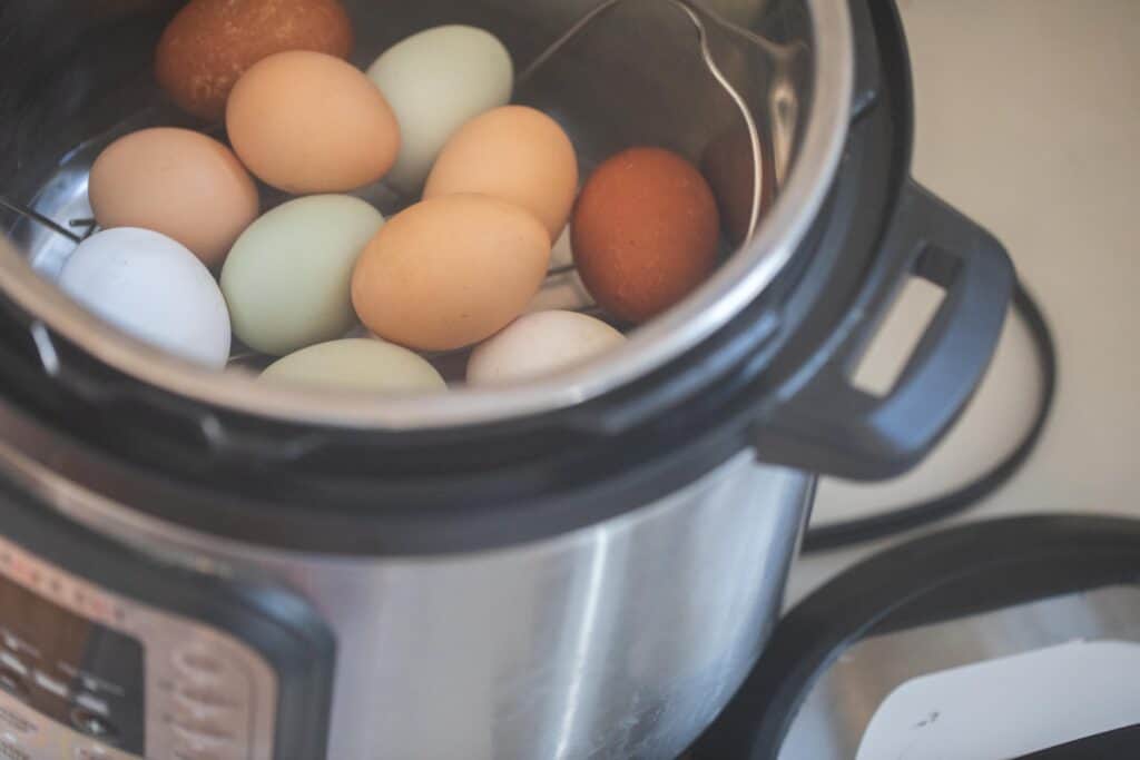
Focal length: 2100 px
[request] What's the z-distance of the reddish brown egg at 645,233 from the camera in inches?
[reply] 25.6 inches.
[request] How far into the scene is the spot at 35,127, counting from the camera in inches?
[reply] 26.9 inches.
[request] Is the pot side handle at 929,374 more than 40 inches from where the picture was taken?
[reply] No.
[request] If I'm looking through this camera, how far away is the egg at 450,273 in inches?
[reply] 24.0 inches.
